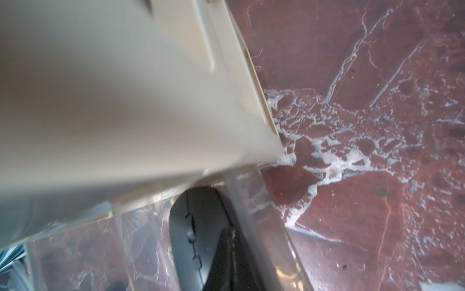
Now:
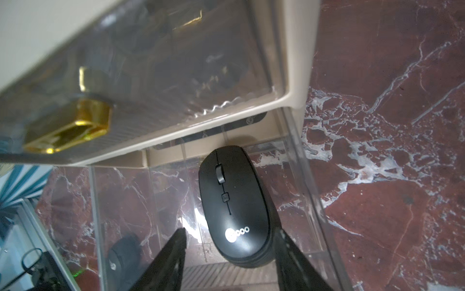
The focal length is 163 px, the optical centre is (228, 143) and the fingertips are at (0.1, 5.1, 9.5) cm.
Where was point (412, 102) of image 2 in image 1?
[366, 83]
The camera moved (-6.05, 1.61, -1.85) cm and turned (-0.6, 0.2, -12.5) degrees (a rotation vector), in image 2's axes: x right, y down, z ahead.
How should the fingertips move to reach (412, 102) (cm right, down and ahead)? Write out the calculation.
In image 1: (366, 83)
Lens distortion: small
Corrected for the turn = (366, 83) rotated by (0.6, -0.2, 12.5) degrees = (375, 113)
Disparity in x = 375 - 412 = -37 px
Pixels from centre = 375 - 228 = 147 px
Depth = (focal length * move right - pixels from centre * move ahead) / disparity = (163 * (-6.05) - 147 * (-1.85)) / (-37) = (-986.15 - (-271.95)) / (-37) = -714.2 / (-37) = 19.3 cm
Right of the camera ≈ 21.8 cm
Down from the camera ≈ -4.4 cm
Offset = (right, down, depth) - fingertips = (21.8, -4.4, 19.3) - (0.1, 5.1, 9.5) = (21.7, -9.5, 9.8) cm
Between the fingers? no
